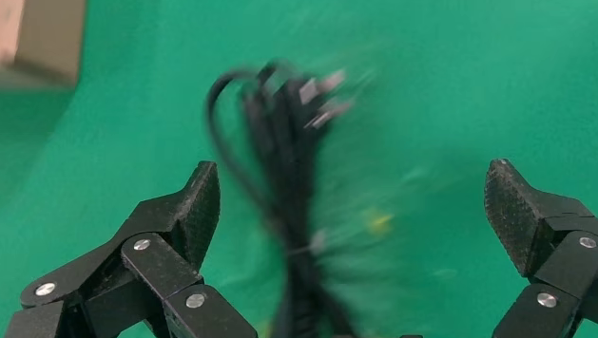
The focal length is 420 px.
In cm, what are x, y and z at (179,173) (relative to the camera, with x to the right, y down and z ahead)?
(-7.2, 0.2, 25.6)

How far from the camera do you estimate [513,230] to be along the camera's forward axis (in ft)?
0.42

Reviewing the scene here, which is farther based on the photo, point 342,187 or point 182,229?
point 342,187

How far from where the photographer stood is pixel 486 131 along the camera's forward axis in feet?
0.66

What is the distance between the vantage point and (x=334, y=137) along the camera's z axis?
22.6 centimetres

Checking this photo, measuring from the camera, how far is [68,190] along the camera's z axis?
0.28 m

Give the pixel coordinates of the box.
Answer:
[28, 24]

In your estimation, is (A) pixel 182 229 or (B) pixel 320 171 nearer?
(A) pixel 182 229

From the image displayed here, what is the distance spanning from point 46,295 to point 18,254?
239 mm

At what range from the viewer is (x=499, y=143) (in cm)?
20.0

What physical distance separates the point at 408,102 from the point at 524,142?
0.199 feet

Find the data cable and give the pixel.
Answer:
[284, 166]

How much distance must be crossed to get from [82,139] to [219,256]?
0.403 ft

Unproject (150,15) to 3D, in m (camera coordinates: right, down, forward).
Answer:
(-0.094, -0.098, 0.265)

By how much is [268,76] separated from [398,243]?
117mm

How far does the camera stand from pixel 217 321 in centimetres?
8.3

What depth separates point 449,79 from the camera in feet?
0.68

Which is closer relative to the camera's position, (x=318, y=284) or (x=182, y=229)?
(x=182, y=229)

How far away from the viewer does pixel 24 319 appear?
3.48 inches
